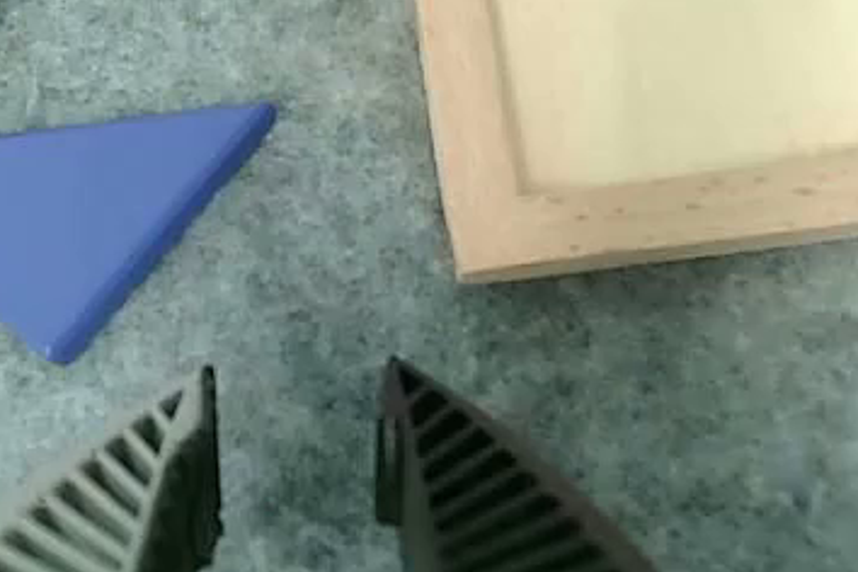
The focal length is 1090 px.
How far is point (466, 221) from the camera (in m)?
0.151
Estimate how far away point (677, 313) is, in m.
0.154
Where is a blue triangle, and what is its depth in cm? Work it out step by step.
Pixel: (49, 221)
Edges: (49, 128), (78, 352)
Size in pixels = √((78 - 49)² + (352 - 128)²) = 226 px
Actual size ≈ 3.2 cm
Depth = focal length · actual size / size in pixels = 1090 · 3.2 / 226 = 15.4 cm
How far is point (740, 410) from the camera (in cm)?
15.0
